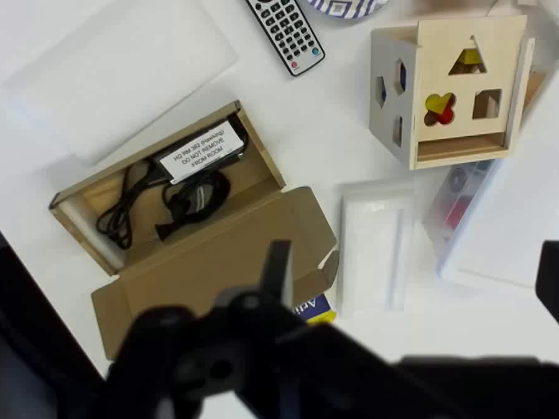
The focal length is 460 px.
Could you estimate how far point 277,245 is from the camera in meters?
0.150

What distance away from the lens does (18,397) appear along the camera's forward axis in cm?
102.2

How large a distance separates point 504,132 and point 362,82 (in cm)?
19.5

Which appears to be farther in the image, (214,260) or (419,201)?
(419,201)

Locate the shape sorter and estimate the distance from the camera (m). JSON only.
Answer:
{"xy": [464, 83], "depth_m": 0.492}

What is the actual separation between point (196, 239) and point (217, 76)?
8.36 inches

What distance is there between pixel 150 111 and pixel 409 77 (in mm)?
317

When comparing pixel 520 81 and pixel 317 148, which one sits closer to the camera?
pixel 520 81

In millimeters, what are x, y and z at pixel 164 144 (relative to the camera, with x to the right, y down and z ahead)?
(-141, -81, 583)

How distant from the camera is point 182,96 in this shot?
58.2 cm

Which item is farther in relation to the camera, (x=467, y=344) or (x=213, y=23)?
(x=467, y=344)

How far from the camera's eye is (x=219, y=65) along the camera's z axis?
57.1cm

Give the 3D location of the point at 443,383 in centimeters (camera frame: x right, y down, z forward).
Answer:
(3.2, 3.4, 8.7)

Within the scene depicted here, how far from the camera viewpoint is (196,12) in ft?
1.772

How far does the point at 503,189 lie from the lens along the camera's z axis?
0.591 meters

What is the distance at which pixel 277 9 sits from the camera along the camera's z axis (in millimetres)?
532

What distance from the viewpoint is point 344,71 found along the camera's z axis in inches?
23.46

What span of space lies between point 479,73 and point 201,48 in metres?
0.327
